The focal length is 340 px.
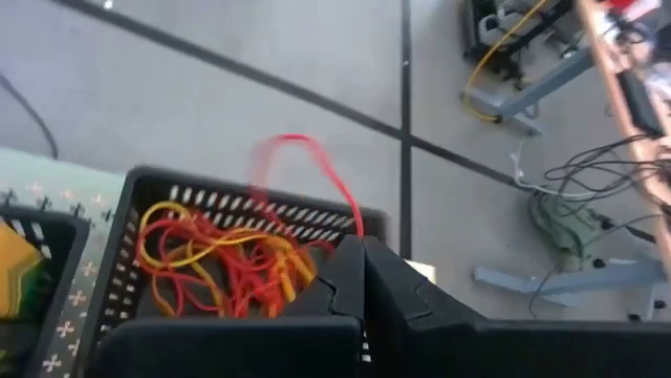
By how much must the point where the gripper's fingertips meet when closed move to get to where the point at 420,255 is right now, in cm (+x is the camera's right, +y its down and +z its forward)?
(39.6, 27.9, 144.5)

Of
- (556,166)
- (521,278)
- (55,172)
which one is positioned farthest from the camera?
(556,166)

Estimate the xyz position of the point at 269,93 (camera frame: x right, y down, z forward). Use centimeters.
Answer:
(-27.9, -43.2, 151.2)

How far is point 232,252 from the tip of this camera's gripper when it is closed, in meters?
0.13

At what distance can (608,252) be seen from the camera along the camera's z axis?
215.6cm

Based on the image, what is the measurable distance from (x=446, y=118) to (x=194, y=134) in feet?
4.69

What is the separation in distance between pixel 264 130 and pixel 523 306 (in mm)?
1558

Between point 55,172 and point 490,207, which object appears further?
point 490,207

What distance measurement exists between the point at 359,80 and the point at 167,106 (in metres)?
0.97

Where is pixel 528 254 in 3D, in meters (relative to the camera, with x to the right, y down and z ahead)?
(1.111, 0.360, 1.901)

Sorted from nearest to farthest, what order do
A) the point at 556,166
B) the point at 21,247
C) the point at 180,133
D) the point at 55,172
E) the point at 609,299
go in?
the point at 21,247
the point at 55,172
the point at 180,133
the point at 609,299
the point at 556,166

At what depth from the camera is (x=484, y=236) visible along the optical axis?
1.79m

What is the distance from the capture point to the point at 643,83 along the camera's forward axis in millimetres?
1360

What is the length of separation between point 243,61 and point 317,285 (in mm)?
1613

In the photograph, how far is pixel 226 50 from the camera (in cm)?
149.7

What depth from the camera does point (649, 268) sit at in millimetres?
1372

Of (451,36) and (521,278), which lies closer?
(521,278)

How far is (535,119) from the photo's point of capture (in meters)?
2.42

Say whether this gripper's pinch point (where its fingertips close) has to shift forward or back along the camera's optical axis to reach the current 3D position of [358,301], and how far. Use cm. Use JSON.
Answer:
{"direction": "back", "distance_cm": 4.5}

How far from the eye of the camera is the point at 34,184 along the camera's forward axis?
0.19 m

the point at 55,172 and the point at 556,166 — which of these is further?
the point at 556,166

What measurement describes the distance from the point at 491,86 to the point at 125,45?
7.169 ft

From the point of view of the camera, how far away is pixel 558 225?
1932 millimetres

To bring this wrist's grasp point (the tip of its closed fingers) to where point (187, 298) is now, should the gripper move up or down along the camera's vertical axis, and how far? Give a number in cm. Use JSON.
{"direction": "down", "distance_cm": 4.5}

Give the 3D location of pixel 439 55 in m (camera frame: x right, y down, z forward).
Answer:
(0.717, -0.904, 2.249)

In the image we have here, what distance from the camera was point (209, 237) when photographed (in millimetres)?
204

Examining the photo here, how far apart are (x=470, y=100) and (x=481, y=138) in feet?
0.92
